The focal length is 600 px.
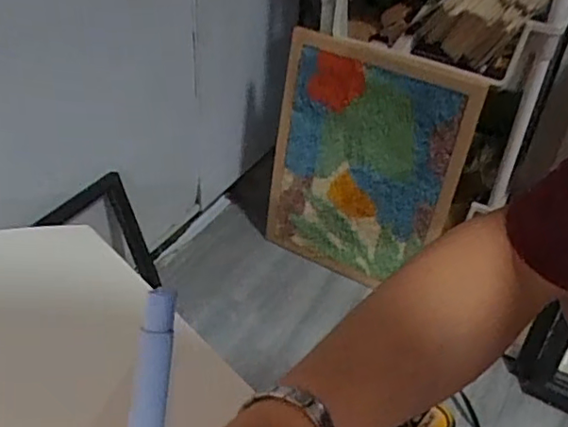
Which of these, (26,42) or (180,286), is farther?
(180,286)

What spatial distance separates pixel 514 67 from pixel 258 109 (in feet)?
1.622

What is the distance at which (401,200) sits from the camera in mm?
875

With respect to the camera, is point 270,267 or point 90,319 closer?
point 90,319

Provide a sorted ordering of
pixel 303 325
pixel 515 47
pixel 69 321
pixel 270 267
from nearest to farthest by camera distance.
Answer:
pixel 69 321 < pixel 515 47 < pixel 303 325 < pixel 270 267

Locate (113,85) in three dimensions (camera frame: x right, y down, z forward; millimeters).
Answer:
(-223, -167, 781)

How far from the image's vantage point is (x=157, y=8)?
64.7cm

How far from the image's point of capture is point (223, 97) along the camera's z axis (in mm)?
1009

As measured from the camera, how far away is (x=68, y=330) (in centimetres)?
36.4

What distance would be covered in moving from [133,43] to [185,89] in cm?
19.7

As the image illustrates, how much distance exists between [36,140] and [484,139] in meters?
0.653

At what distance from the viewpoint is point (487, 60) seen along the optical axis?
777 millimetres

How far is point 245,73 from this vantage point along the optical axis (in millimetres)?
1000

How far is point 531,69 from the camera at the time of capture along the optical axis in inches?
29.98

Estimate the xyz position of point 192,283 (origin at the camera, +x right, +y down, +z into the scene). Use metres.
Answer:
(-0.142, 0.110, 0.933)

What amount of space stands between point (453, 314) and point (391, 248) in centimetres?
59.1

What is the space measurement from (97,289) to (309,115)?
557mm

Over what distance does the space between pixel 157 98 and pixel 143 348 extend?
2.409 ft

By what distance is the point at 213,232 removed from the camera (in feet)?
3.477

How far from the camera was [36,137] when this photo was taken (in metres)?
0.839

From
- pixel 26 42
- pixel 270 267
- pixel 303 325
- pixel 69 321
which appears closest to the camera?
pixel 69 321

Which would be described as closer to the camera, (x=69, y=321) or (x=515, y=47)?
(x=69, y=321)

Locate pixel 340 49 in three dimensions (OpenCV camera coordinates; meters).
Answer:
(0.077, -0.226, 0.822)
